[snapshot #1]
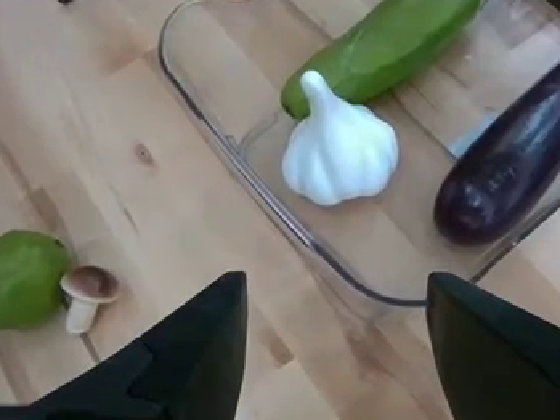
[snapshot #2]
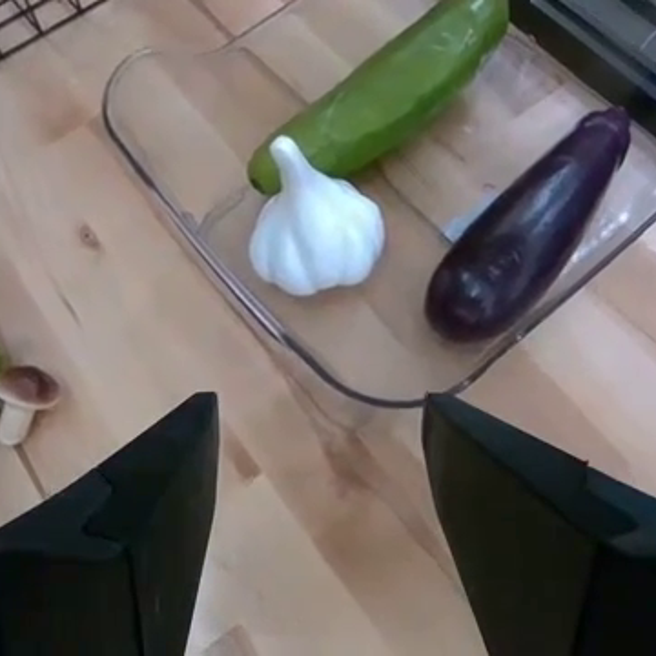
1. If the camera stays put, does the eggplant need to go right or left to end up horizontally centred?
left
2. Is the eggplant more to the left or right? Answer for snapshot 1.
right
